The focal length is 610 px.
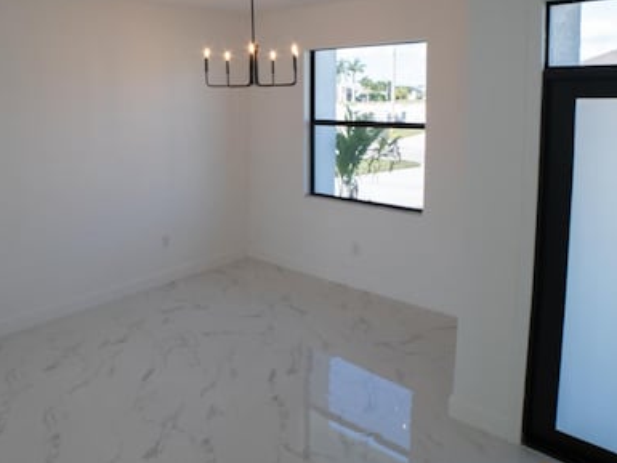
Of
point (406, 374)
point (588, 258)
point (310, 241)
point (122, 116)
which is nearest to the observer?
point (588, 258)

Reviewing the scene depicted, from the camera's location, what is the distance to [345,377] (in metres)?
4.08

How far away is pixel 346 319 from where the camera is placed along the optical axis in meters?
5.02

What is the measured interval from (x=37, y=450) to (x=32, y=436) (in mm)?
151

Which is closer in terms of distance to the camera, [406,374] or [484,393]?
[484,393]

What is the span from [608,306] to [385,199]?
2621 mm

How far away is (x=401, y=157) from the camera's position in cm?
535

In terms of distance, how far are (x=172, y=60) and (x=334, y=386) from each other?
10.7 feet

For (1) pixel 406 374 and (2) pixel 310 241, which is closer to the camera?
(1) pixel 406 374

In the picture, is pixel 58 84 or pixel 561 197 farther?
pixel 58 84

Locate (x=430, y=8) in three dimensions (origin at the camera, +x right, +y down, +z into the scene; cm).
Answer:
(95, -175, 480)

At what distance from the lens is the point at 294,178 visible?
606cm

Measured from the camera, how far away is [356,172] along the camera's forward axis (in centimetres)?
571

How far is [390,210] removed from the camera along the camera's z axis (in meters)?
5.40

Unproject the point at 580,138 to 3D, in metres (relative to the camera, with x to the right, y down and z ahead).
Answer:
(1.29, -0.45, 3.03)

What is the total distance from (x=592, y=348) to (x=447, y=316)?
6.44 ft

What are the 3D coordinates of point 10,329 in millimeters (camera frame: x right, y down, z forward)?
(-2299, 755, 4565)

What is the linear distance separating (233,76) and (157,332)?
2.75 meters

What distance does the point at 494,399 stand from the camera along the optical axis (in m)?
3.47

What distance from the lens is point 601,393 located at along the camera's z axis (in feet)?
10.4

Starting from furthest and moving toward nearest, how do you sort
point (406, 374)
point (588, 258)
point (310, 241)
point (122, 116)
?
point (310, 241) > point (122, 116) > point (406, 374) > point (588, 258)

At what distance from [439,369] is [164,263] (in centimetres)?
277

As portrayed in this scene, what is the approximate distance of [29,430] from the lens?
3314 mm
